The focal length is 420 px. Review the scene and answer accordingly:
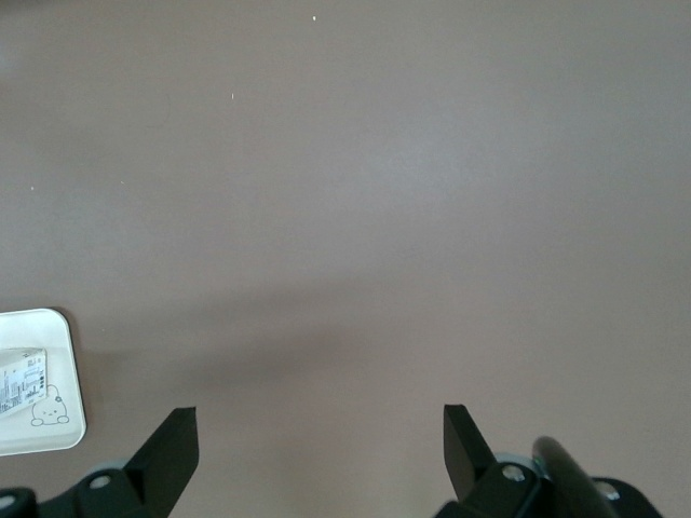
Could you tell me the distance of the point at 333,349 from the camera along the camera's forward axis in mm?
618

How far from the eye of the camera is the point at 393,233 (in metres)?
0.60

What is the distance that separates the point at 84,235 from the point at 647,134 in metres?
0.82

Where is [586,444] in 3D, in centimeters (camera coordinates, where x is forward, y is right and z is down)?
(62.4, 36.0, 27.7)

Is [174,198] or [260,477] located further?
[260,477]

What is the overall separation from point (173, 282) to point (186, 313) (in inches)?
1.97

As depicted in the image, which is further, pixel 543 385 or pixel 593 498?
pixel 543 385

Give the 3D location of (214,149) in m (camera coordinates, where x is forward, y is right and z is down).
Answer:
(0.593, -0.191, -0.159)

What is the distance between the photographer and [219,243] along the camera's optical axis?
1.990 ft

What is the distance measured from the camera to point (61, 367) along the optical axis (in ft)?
2.04

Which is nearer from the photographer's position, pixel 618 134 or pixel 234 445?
pixel 618 134

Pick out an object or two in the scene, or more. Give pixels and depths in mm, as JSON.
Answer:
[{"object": "tray", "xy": [75, 378], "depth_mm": 623}]

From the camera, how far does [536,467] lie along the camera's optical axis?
38.3 centimetres

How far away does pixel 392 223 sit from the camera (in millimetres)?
598

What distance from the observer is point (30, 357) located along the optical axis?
0.60 metres

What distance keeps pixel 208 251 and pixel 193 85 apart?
23.5 cm

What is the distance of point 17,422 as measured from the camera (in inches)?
24.94

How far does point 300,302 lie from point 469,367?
26.6cm
